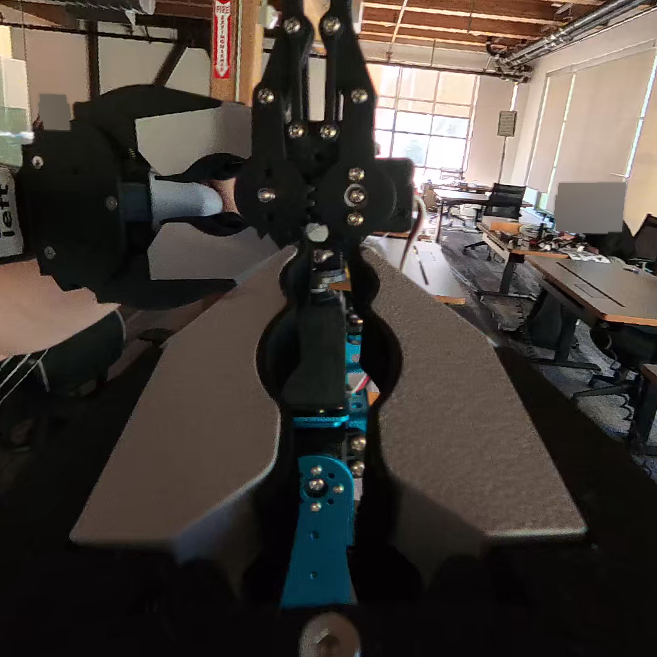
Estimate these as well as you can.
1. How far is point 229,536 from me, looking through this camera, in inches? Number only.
3
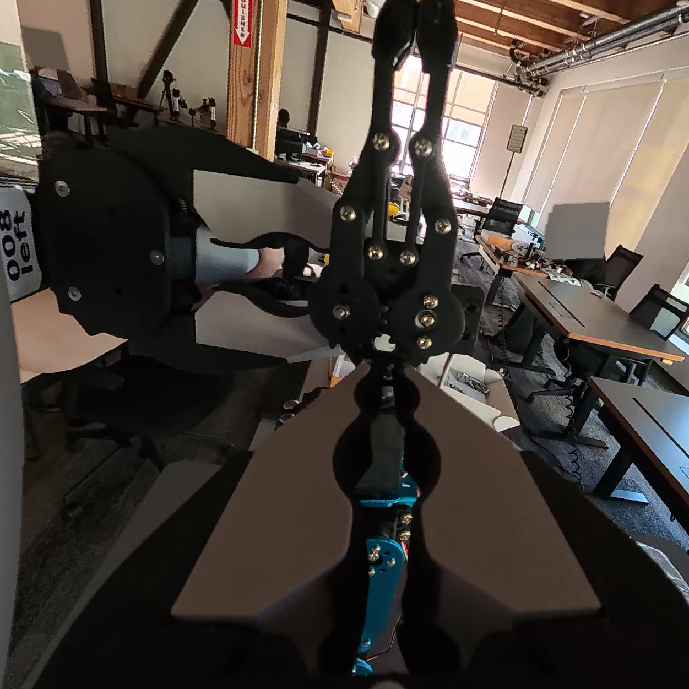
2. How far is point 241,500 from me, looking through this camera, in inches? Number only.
3
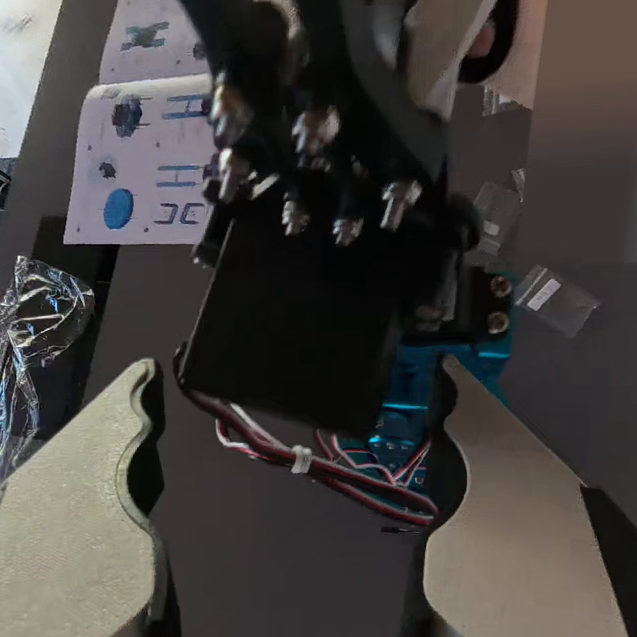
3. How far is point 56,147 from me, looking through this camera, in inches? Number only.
28
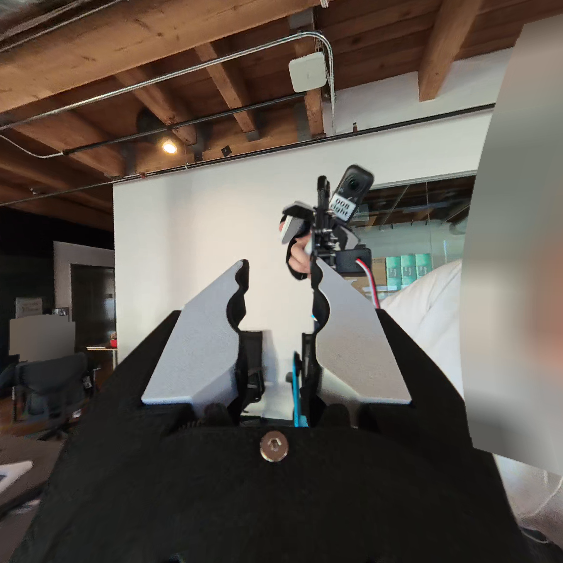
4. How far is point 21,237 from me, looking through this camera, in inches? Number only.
156
